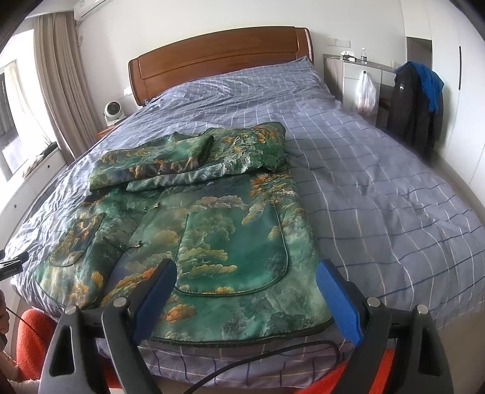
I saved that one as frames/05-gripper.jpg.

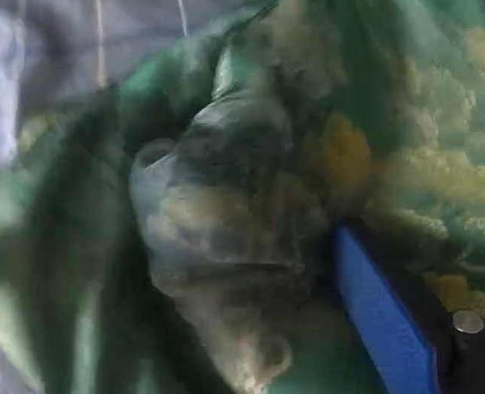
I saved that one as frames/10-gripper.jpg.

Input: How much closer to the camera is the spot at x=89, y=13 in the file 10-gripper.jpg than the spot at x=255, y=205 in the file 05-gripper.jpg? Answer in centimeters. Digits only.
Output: 5.3
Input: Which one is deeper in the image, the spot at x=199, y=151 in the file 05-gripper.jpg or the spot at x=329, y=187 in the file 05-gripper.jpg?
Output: spot at x=199, y=151 in the file 05-gripper.jpg
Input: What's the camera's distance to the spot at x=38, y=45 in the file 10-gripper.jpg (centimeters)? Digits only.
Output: 23.1
